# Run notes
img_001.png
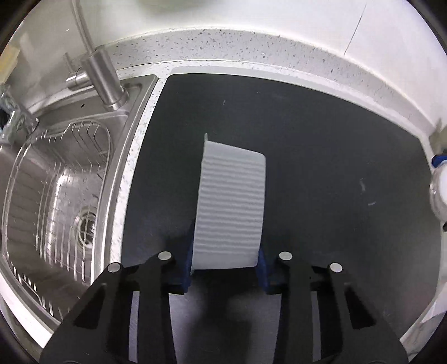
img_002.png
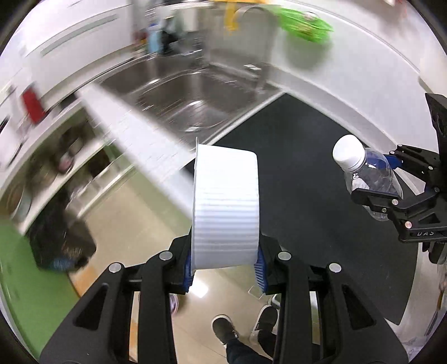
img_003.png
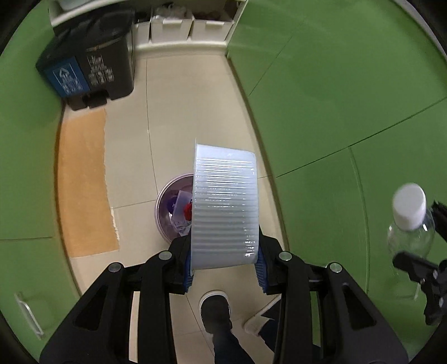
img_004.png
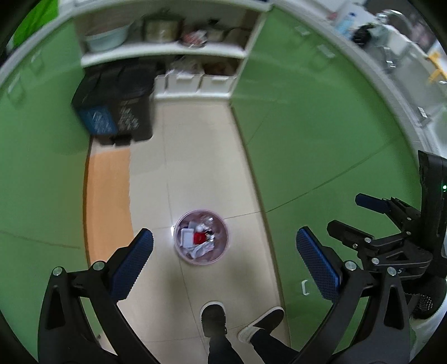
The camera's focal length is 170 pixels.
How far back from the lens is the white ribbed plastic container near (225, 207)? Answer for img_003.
Close to 8.7 cm.

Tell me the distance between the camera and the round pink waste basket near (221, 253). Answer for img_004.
60.7 cm, roughly.

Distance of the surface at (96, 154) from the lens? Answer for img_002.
Estimated at 103.8 cm.

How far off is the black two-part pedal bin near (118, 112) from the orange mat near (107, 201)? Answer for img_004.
It comes to 43.7 cm.

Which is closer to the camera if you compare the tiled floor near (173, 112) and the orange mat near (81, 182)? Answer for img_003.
The orange mat is the nearer one.

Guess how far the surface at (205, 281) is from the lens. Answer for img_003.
Estimated at 57.7 cm.

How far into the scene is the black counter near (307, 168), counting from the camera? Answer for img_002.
Roughly 32.2 cm.

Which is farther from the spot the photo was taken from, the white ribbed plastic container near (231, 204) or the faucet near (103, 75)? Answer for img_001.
The faucet is the more distant one.

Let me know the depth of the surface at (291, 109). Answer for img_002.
The depth is 43.6 cm.

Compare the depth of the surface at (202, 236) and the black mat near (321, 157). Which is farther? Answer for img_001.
The black mat near (321, 157).

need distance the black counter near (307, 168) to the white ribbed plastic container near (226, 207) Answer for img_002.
It comes to 29.1 cm.

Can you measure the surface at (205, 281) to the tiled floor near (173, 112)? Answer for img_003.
It's about 70.4 cm.

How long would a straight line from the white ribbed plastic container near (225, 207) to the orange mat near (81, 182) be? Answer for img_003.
That's roughly 71.0 cm.

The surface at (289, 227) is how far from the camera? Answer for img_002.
It's roughly 25.4 cm from the lens.

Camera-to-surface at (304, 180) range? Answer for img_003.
Its depth is about 52.2 cm.

